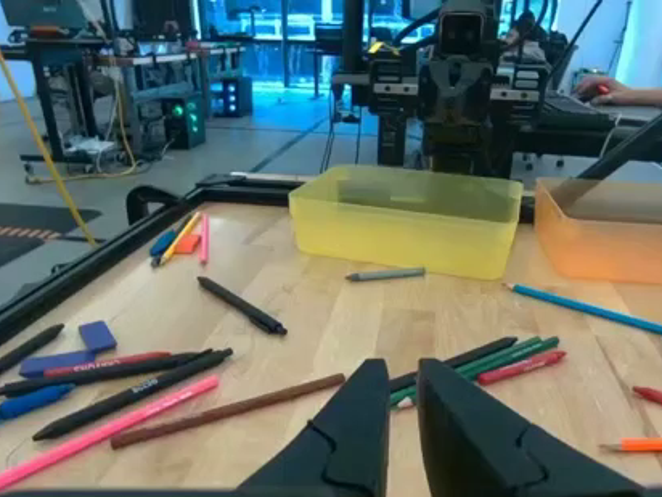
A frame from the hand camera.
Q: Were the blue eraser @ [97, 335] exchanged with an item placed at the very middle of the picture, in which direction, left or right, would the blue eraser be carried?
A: right
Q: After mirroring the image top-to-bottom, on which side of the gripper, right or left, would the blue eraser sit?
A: left
